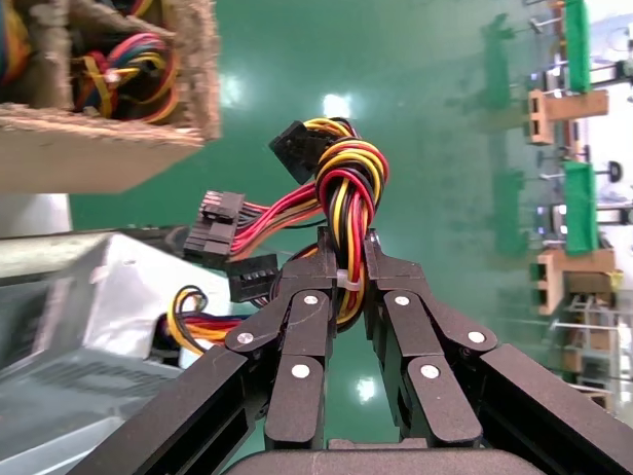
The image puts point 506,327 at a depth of 160.4 in.
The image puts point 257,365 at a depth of 3.9 in.
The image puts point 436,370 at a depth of 3.4 in.
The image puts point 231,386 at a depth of 3.6 in.
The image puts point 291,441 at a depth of 2.9 in.
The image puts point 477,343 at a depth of 3.8 in.
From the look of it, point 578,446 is 2.9 in from the camera.
